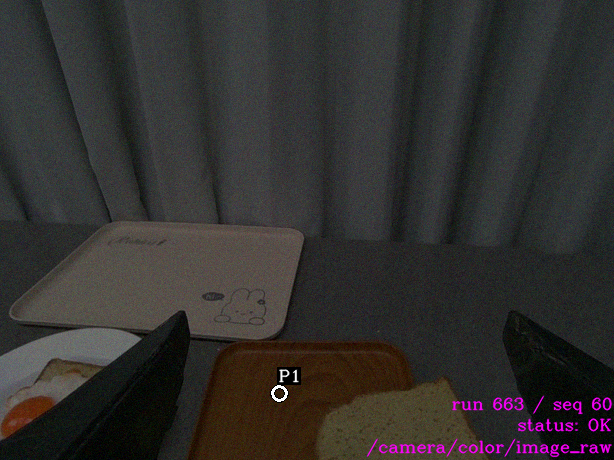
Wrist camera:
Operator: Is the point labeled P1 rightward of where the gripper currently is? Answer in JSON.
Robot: {"answer": false}
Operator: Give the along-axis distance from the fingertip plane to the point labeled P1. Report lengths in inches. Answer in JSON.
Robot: {"answer_in": 7.6}
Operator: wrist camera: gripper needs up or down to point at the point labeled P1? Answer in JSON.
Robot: {"answer": "down"}
